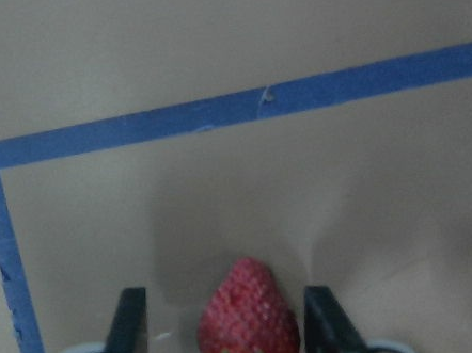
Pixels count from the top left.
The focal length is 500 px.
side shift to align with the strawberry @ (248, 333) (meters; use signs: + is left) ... -0.005
